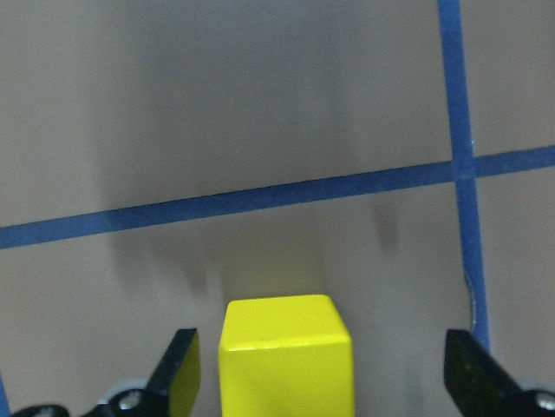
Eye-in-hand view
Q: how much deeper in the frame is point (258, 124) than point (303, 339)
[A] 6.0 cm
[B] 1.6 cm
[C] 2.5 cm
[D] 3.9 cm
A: [D]
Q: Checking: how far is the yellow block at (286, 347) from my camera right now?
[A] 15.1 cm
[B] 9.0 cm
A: [A]
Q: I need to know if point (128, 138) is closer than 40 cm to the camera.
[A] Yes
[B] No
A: [A]
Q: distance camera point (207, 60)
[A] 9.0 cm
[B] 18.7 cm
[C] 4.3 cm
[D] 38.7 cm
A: [B]
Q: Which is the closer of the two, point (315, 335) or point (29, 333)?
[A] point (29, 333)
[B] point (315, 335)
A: [B]
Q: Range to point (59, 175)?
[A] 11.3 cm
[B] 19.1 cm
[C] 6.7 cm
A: [B]
